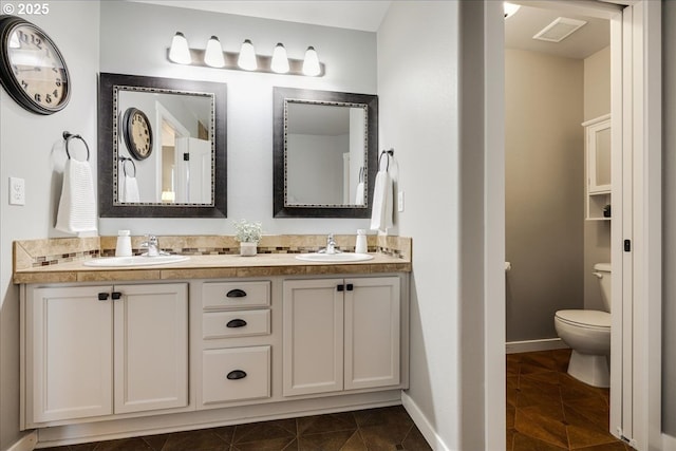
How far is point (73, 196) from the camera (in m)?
1.724
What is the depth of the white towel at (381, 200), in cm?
205.3
